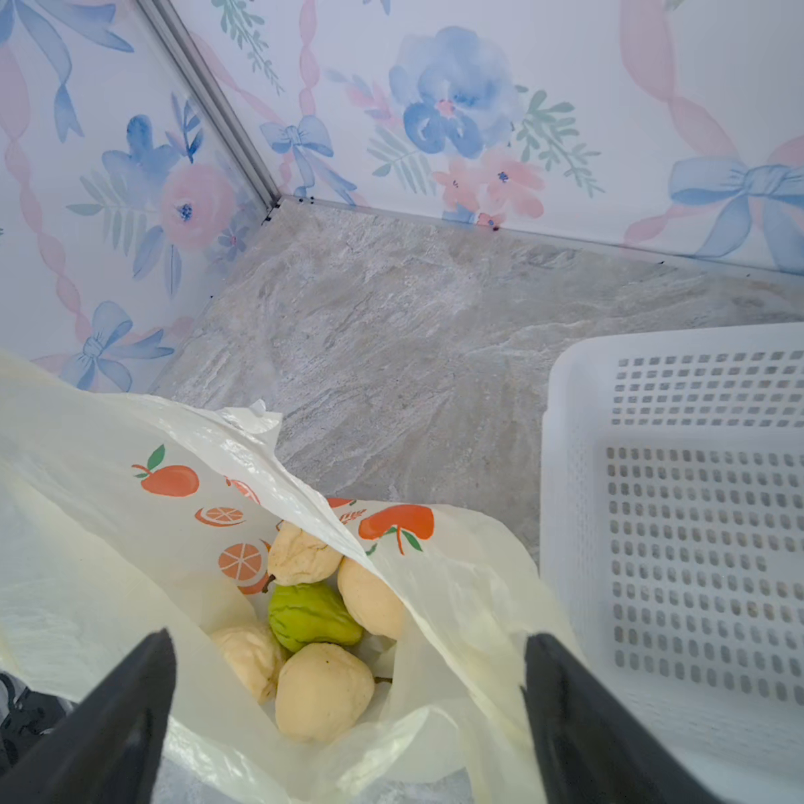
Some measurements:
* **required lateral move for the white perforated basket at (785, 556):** right
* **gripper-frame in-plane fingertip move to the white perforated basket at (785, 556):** right by 0.323 meters / down by 0.160 meters
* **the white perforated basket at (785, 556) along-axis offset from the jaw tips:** 0.195 meters
